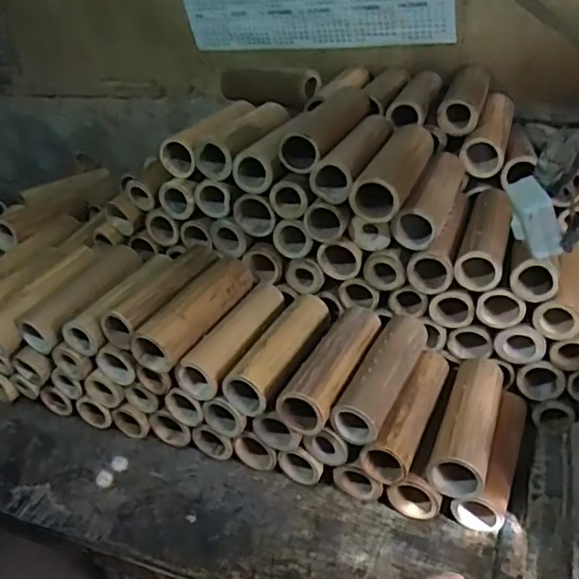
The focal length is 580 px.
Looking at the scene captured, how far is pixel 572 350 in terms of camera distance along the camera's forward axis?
2.212 feet

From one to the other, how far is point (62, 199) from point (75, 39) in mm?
353

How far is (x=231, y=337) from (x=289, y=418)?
0.424ft

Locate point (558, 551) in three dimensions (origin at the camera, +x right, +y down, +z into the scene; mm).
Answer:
(265, 258, 575)

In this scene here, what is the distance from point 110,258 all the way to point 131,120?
16.67 inches

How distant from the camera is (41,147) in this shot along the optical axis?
1.32 m

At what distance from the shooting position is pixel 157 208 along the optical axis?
795 mm

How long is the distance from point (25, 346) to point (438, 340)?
1.741ft

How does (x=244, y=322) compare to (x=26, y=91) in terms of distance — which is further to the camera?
(x=26, y=91)

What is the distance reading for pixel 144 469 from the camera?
724 mm

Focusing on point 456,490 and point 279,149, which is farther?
point 279,149

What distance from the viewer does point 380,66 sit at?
94.5 cm

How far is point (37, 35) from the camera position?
117.1 cm

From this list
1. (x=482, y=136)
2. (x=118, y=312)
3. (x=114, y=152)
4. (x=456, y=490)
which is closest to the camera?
(x=456, y=490)

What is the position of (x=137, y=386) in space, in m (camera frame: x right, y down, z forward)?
(-0.186, 0.118, 0.713)

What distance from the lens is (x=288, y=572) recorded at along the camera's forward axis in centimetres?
58.5

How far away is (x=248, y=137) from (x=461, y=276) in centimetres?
31.3

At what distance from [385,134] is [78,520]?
594mm

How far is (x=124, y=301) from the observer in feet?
2.24

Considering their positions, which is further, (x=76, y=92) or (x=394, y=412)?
(x=76, y=92)

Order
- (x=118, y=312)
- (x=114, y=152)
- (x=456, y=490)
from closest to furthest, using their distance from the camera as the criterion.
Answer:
(x=456, y=490), (x=118, y=312), (x=114, y=152)

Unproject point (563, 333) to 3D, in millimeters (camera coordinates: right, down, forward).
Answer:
(309, 50, 658)

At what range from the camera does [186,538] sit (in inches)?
24.50
